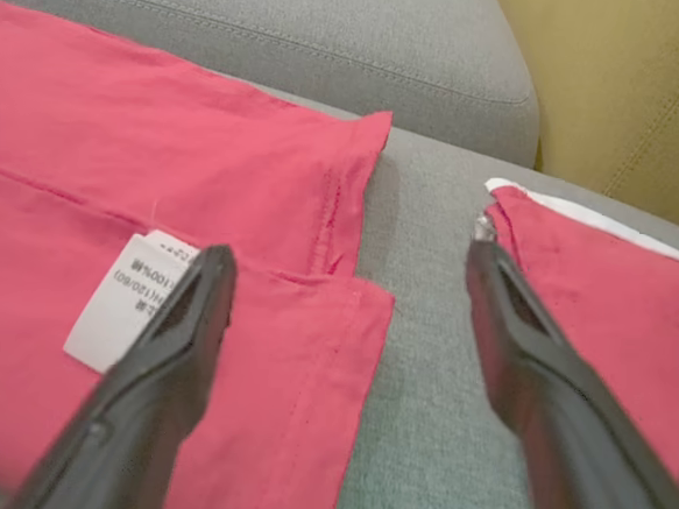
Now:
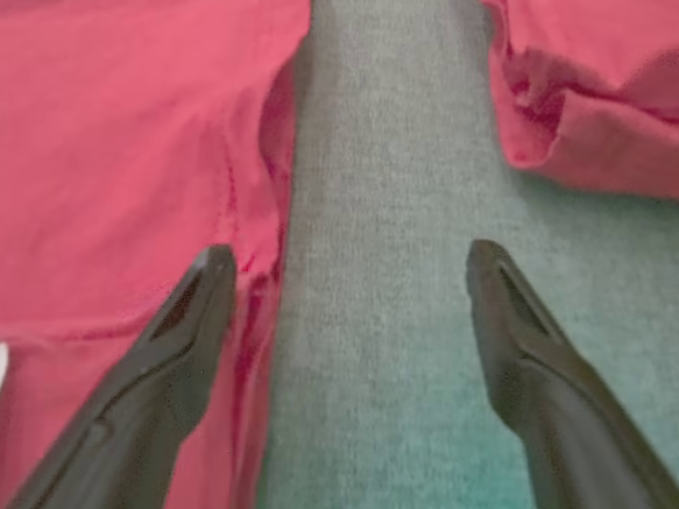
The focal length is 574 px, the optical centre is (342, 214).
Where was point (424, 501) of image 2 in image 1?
out of view
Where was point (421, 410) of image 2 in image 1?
out of view
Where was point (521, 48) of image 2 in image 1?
hidden
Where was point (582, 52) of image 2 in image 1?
hidden
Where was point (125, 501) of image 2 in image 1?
on the gripper
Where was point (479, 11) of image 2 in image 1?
hidden
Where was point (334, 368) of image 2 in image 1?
out of view
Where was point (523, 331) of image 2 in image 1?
on the gripper
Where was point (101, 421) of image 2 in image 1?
on the gripper
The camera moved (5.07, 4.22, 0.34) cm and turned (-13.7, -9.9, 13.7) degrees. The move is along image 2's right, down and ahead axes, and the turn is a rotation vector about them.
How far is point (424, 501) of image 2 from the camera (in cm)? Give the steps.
Match in image 1: out of view, so can't triangulate
Estimated depth ≈ 11.1 cm
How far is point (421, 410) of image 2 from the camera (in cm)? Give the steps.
Match in image 1: out of view, so can't triangulate
Estimated depth ≈ 12.0 cm
